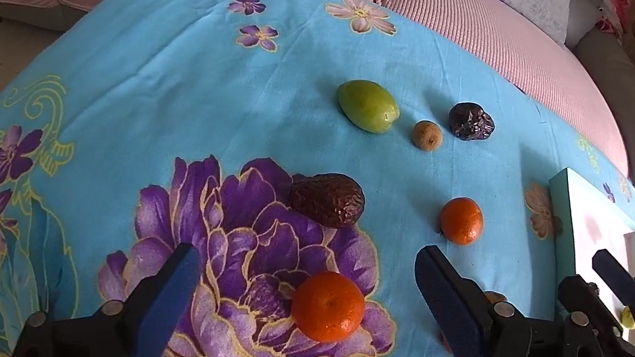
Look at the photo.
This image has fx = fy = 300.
### If a robot cleared objects in order of distance from the camera, nearest first, would the orange located at [327, 306] be cleared before the dark wrinkled date?
yes

### If this photo were rotated 90 degrees counterclockwise, would the green fruit located at [367, 105] be below or above the dark wrinkled date?
below

### Considering only the small tan fruit located at [428, 135] and the orange located at [327, 306], is the small tan fruit located at [428, 135] in the foreground or the background?
the background

### Moving the small tan fruit located at [428, 135] away from the photo's centre by pushing: which side is the pusher on, left or right?
left

### If the image were mirrored left-to-right, which side would the small tan fruit located at [428, 135] be on relative to the orange located at [327, 306], right or left?
left

### Would turning the camera left swing it away from or toward the dark wrinkled date?
away from

